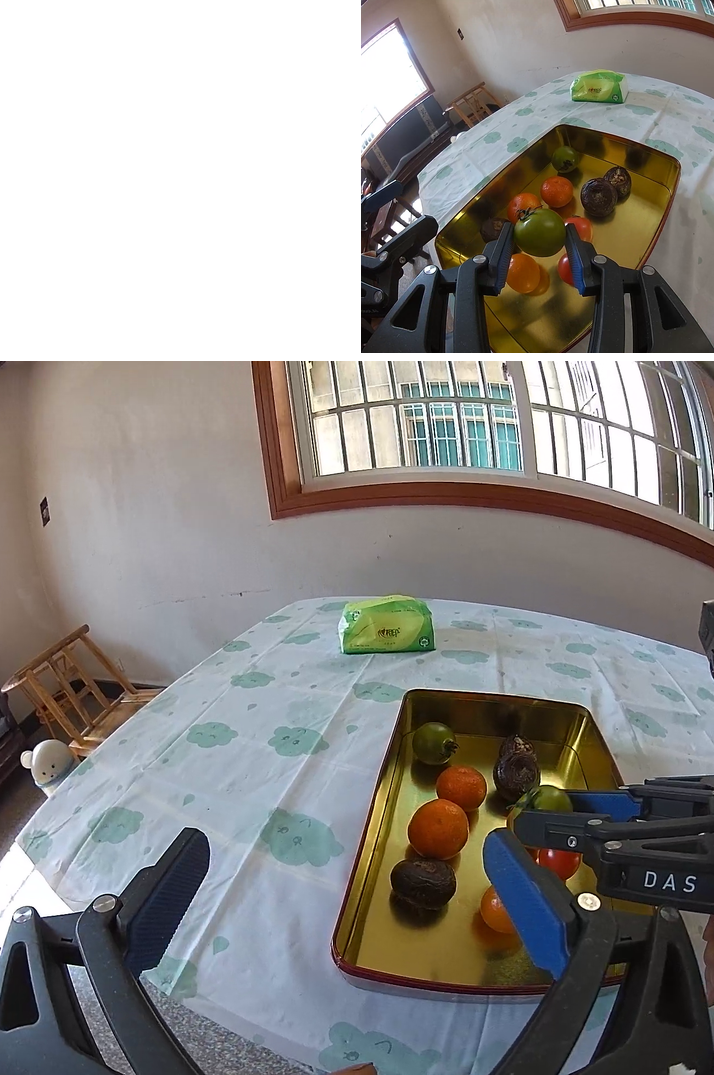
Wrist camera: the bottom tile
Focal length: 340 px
Measured from the camera, the farther of the green tissue pack at <386, 625> and the table at <250, 779> is the green tissue pack.
Tip to tip, the green tissue pack at <386, 625> measures about 14 cm.
